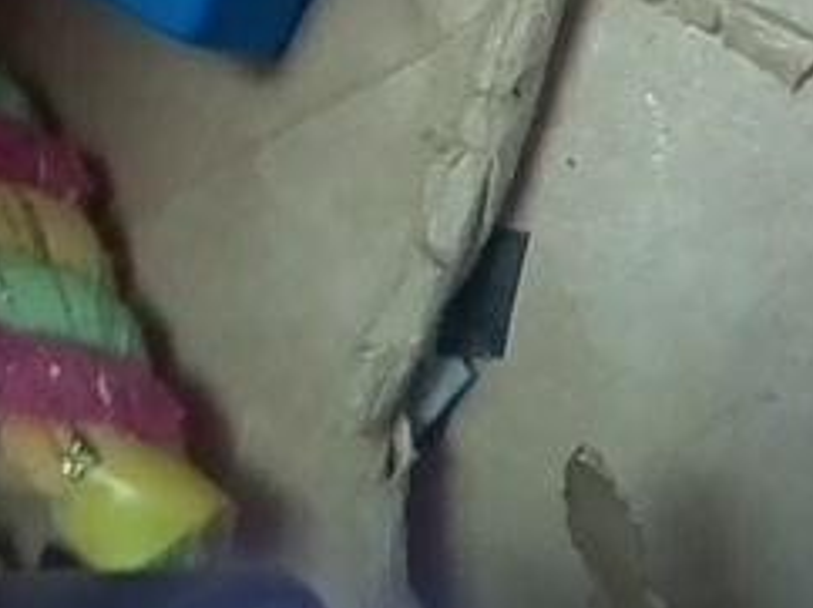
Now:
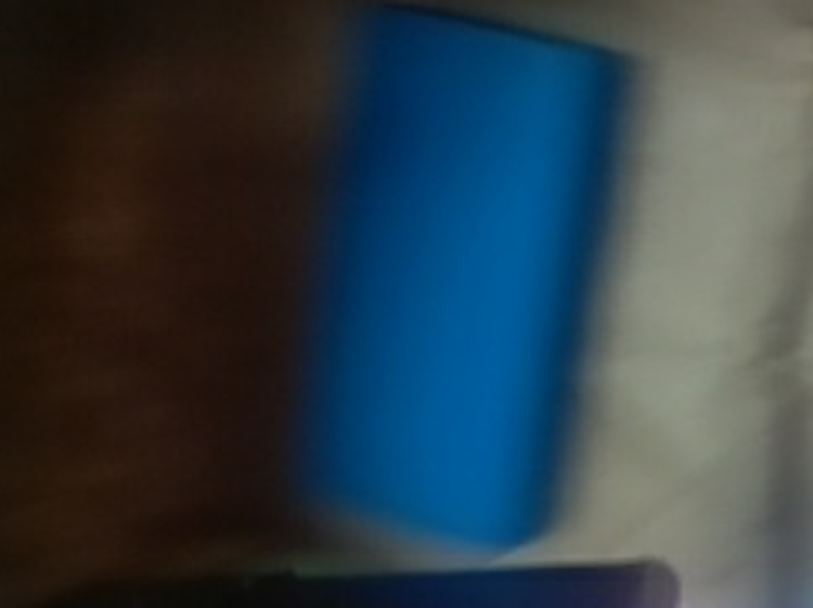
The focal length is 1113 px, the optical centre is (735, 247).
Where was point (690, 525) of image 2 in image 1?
[431, 94]
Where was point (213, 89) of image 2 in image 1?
out of view
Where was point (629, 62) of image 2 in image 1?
out of view
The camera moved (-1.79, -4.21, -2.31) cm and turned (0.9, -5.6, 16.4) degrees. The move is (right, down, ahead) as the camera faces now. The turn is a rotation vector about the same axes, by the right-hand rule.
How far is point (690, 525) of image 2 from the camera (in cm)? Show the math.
Same point in image 1: (431, 94)
Lens distortion: small
With the camera's turn undone = (431, 94) rotated by (-0.9, 5.6, -16.4) degrees = (517, 189)
Disparity in y = 189 - 525 = -336 px
Pixels from centre = 189 - 247 = -58 px
Depth = (focal length * move down - pixels from centre * move ahead) / disparity = (1113 * (-4.21) - (-58) * (-2.31)) / (-336) = (-4685.73 - 133.98) / (-336) = -4819.71 / (-336) = 14.3 cm
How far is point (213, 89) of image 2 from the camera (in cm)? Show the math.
Same point in image 1: out of view, so can't triangulate
Estimated depth ~ 15.6 cm
